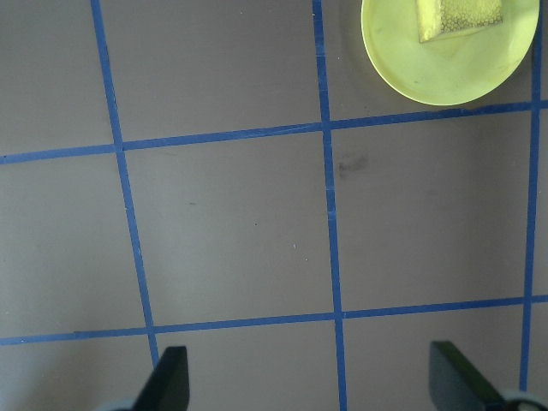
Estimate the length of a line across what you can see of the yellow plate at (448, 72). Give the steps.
Real span ≈ 16.8 cm
Opposite edges: (367, 52), (526, 52)
Apparent span = 526 - 367 = 159 px
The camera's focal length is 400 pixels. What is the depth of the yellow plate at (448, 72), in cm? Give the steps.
Depth = focal length · real span / apparent span = 400 · 16.8 / 159 = 42.3 cm
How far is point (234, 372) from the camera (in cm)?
53.2
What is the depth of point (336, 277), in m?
0.500
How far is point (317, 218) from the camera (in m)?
0.483
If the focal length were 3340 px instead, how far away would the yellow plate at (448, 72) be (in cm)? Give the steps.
Depth = focal length · real span / apparent span = 3340 · 16.8 / 159 = 352.9 cm
